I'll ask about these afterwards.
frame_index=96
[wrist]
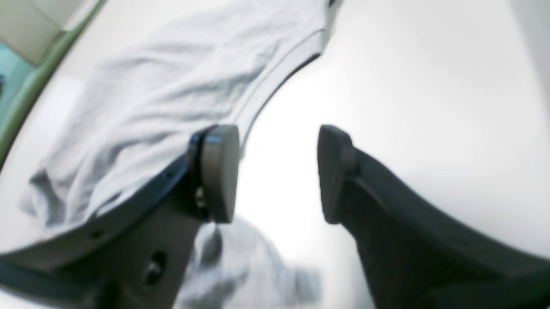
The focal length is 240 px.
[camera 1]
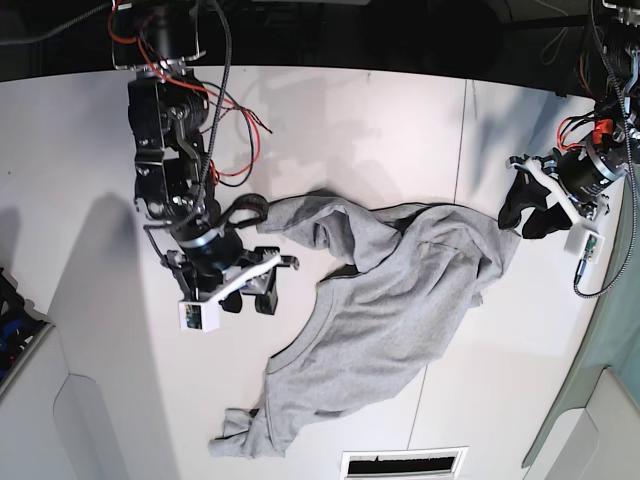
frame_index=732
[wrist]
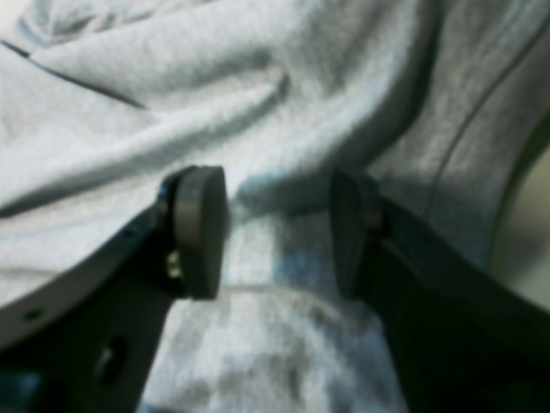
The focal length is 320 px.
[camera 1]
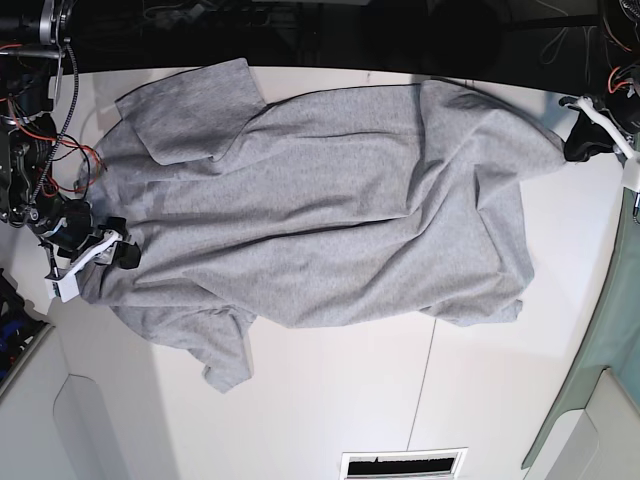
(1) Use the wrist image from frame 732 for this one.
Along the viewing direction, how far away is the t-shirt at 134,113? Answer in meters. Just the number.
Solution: 0.153
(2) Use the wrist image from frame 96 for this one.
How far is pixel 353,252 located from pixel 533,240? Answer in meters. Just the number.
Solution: 0.110
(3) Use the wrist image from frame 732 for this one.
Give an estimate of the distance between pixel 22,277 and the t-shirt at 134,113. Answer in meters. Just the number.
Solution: 0.111
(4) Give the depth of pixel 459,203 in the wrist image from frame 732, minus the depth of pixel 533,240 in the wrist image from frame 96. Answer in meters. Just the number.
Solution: -0.032
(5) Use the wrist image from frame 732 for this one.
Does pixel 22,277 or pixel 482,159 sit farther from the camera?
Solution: pixel 22,277
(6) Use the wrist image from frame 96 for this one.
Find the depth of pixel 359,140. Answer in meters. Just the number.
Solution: 0.194
